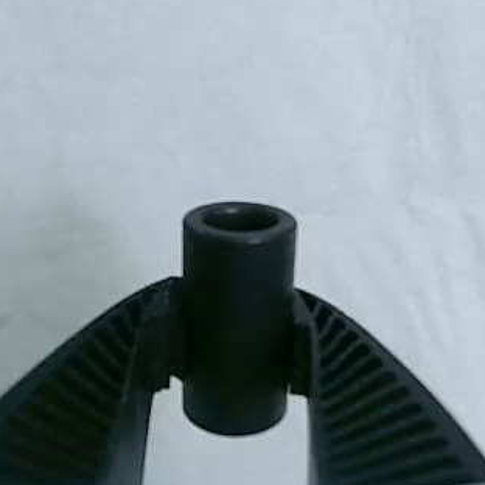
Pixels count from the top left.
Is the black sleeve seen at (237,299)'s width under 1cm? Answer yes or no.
No
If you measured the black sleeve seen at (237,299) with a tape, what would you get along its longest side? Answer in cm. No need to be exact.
Approximately 4cm.
